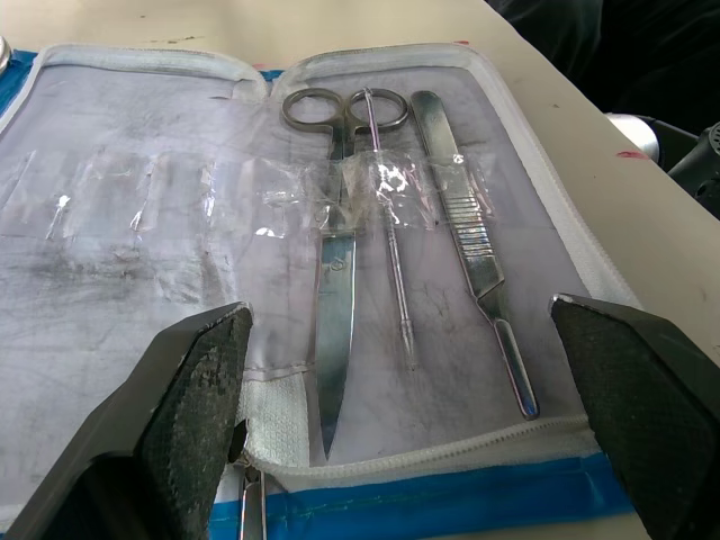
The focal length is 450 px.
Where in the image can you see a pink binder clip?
can't see any pink binder clip
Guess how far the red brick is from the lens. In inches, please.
red brick not visible
Find a thin probe. Give the pixel, then the depth in inches.
(x=406, y=329), 4.1 inches
